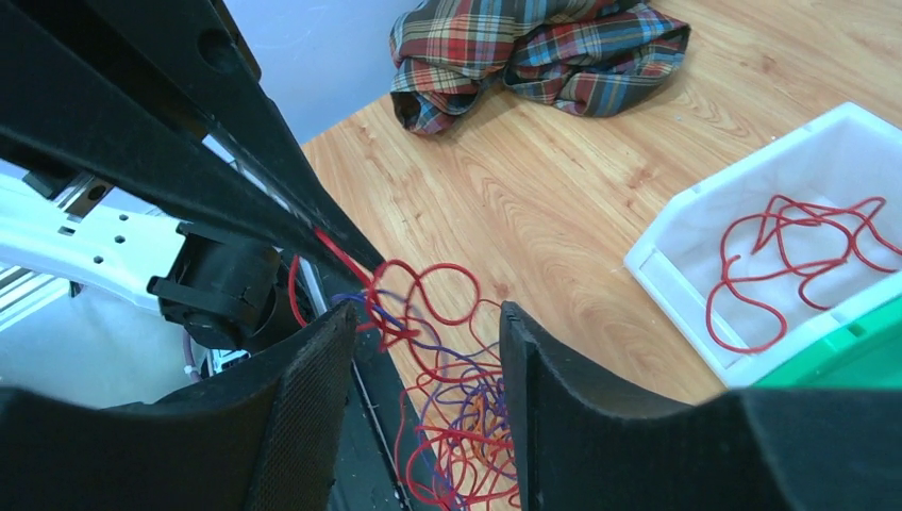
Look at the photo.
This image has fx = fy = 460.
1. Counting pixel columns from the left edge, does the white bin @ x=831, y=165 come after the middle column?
yes
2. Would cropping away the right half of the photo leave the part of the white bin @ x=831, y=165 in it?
no
